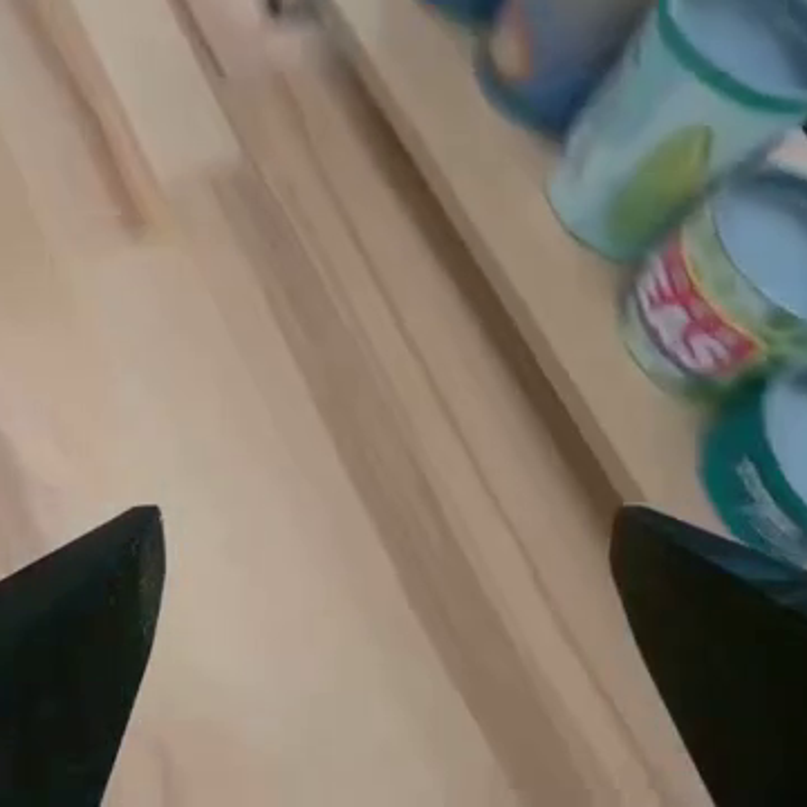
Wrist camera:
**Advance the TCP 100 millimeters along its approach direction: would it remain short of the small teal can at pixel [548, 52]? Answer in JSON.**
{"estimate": true}

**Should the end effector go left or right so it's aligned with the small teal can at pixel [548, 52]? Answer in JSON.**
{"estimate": "right"}

